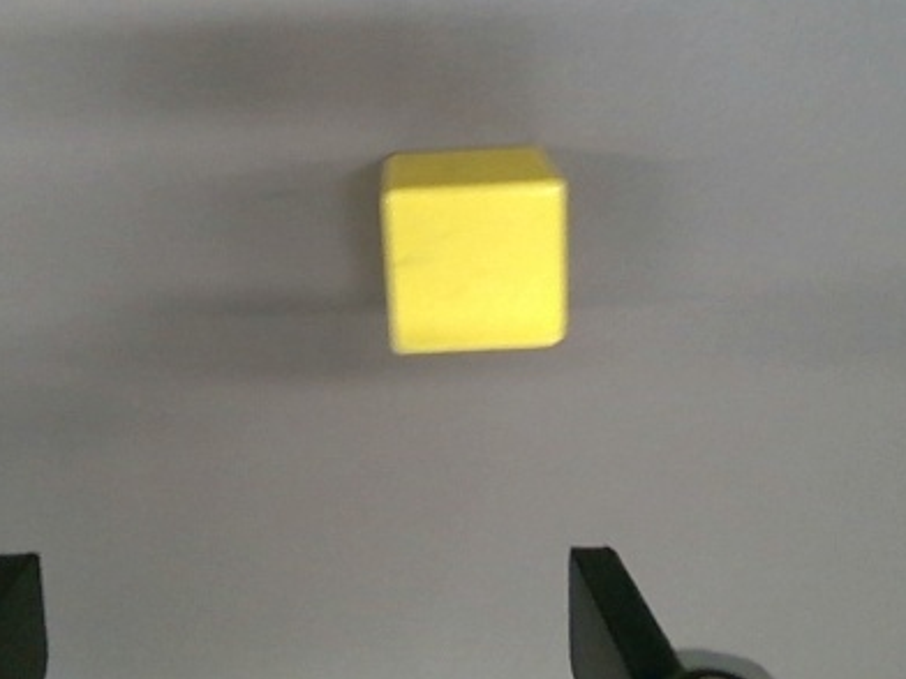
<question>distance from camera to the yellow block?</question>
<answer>Roughly 9.9 in.</answer>
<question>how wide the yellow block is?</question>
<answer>Somewhere near 2.0 in.</answer>
